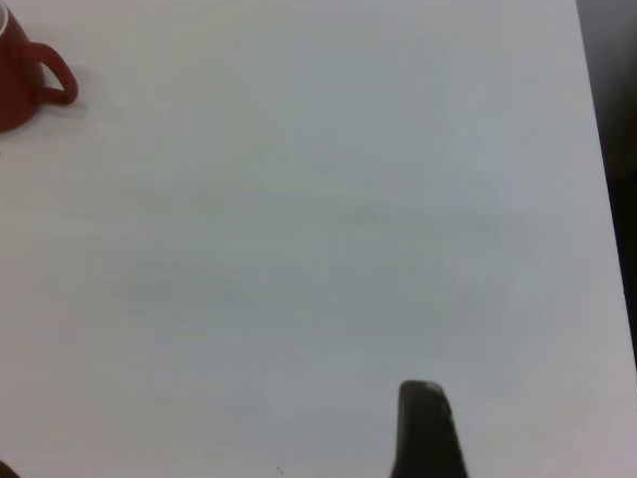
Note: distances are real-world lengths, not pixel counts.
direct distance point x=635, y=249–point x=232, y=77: 416 millimetres
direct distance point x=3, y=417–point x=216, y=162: 255 millimetres
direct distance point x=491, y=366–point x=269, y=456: 173 millimetres
